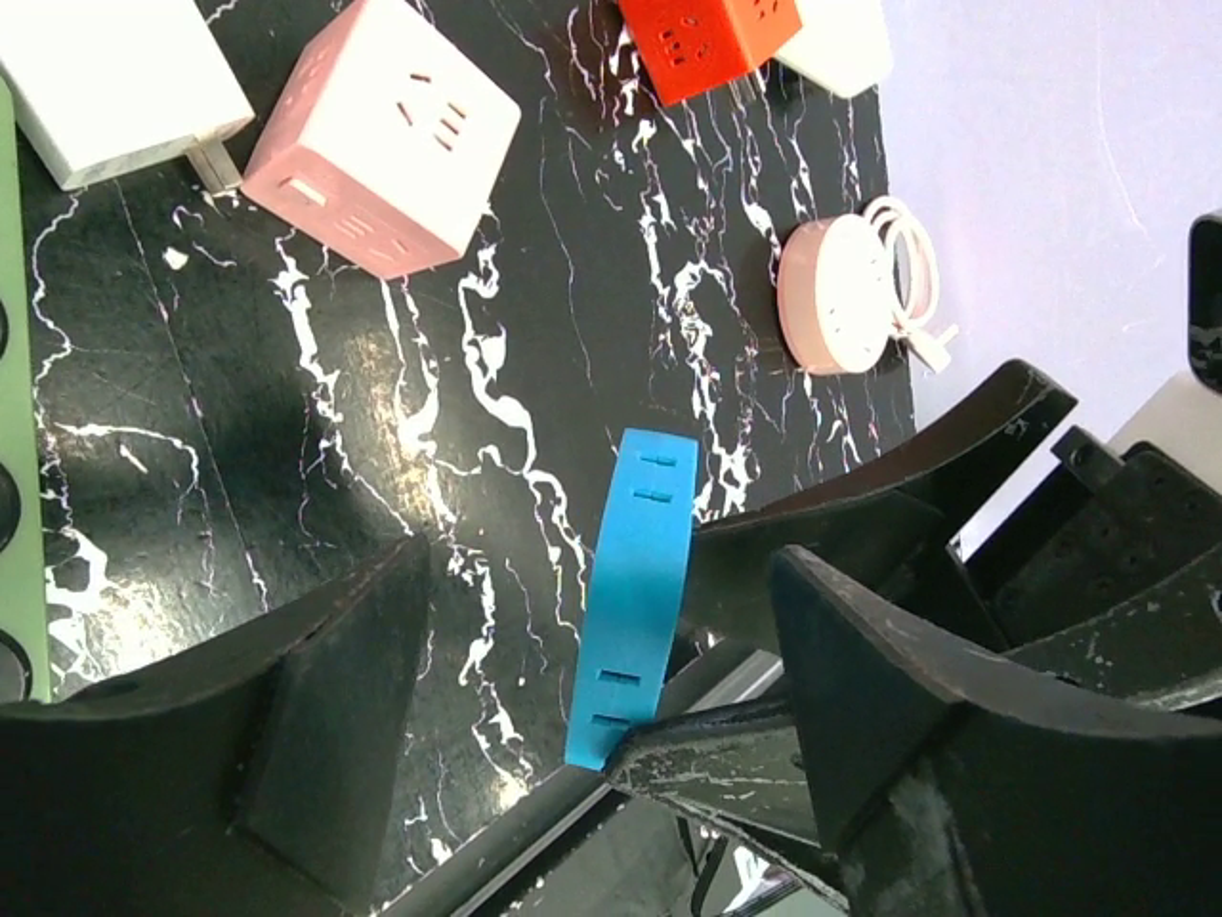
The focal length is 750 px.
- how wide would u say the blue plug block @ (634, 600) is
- Approx. 1.6 cm.
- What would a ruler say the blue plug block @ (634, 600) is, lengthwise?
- Approx. 6.5 cm.
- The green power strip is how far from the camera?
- Approx. 19.0 cm.
